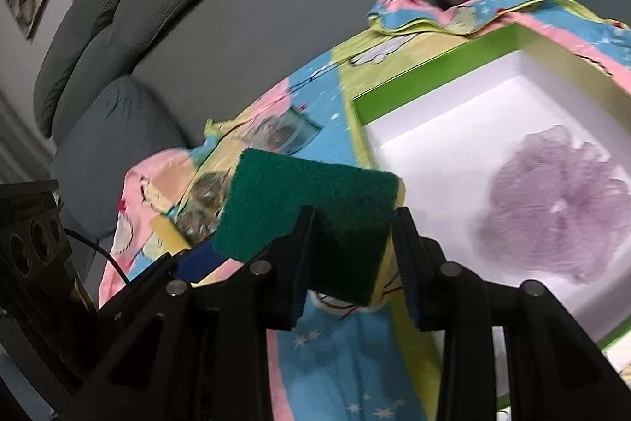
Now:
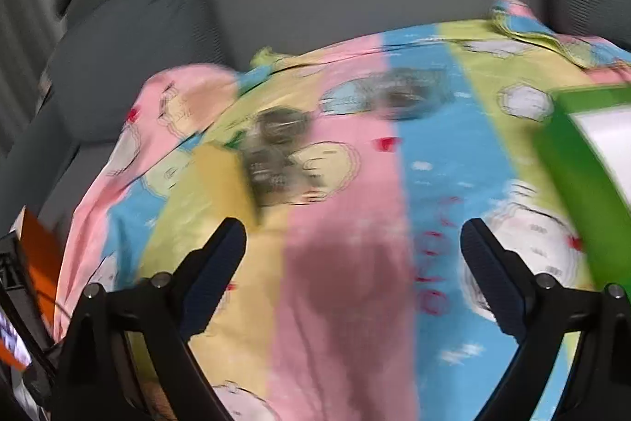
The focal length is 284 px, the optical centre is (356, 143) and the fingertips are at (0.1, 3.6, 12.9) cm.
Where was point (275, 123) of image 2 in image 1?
[202, 187]
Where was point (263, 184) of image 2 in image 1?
[192, 235]
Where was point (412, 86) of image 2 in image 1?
[276, 130]
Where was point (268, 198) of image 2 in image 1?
[198, 243]
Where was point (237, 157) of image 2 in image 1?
[170, 221]
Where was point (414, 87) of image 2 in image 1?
[277, 130]
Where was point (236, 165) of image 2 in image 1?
[172, 226]
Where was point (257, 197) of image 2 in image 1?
[191, 245]
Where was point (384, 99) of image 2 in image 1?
[263, 147]
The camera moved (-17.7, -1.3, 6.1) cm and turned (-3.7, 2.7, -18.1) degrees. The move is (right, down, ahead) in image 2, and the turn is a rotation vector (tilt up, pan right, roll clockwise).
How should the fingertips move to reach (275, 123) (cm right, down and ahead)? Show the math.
Match in image 1: (202, 187)
Lens distortion: too large to triangulate
Depth by eye ≈ 33.7 cm
Right of the camera ≈ -9.9 cm
Down from the camera ≈ -2.4 cm
From the fingertips = (right, down, depth) - fingertips = (-9.9, -2.4, 33.7) - (0.1, 3.6, 12.9) = (-10.0, -6.0, 20.8) cm
Is that point where the fingertips would close? no
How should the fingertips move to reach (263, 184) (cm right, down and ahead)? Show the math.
Match in image 1: (192, 235)
Lens distortion: too large to triangulate
Depth by eye ≈ 27.0 cm
Right of the camera ≈ -9.3 cm
Down from the camera ≈ 4.1 cm
From the fingertips = (right, down, depth) - fingertips = (-9.3, 4.1, 27.0) - (0.1, 3.6, 12.9) = (-9.4, 0.5, 14.1) cm
Is that point where the fingertips would close? no
